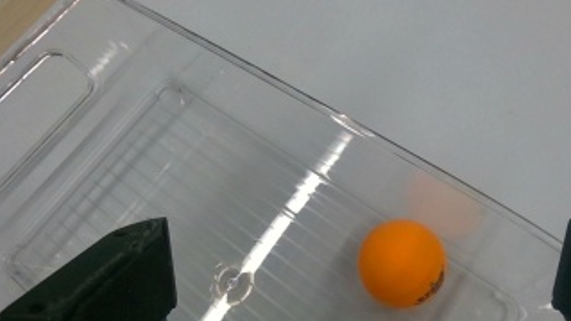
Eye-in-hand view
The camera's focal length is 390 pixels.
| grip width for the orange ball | 3.7 cm |
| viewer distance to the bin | 27.3 cm |
